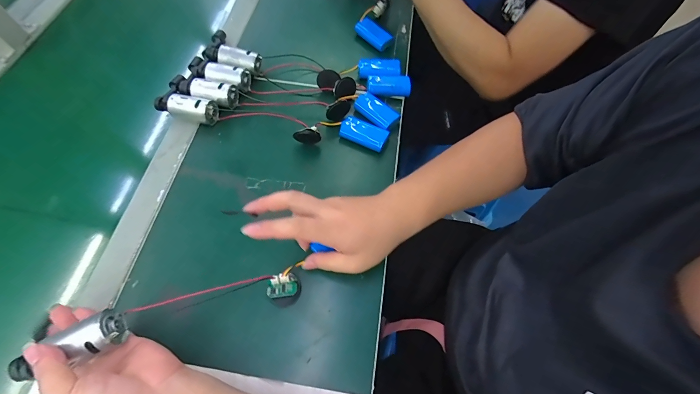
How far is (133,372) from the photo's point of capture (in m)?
0.26

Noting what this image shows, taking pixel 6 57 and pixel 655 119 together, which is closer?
pixel 655 119

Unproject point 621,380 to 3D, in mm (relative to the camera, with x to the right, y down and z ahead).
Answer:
(171, 116, 193)

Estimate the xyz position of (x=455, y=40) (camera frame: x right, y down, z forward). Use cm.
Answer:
(16.4, -24.3, 47.6)

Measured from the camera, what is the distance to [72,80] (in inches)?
25.42

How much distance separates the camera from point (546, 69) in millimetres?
492

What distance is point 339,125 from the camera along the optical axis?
447 millimetres

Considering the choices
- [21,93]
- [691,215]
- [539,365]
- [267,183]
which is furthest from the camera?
[21,93]

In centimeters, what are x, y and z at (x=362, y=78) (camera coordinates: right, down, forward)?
(2.0, -19.1, 49.5)

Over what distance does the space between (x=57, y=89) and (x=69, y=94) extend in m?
0.02

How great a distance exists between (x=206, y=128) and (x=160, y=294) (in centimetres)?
23.6

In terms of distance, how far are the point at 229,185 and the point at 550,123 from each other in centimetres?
38.6

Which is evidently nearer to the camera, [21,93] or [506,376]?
[506,376]

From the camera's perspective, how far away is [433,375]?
0.45 m

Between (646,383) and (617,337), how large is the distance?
0.094ft

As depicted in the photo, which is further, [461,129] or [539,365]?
[461,129]

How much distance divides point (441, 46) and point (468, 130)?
279 millimetres

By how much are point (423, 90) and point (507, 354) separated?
56.2cm

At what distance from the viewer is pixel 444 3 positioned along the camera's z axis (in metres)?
0.45

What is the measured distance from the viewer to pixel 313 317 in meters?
0.35

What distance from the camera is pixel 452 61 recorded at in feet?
1.69

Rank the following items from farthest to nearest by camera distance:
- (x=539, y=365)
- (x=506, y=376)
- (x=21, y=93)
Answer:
(x=21, y=93) > (x=506, y=376) > (x=539, y=365)

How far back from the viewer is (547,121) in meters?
0.31
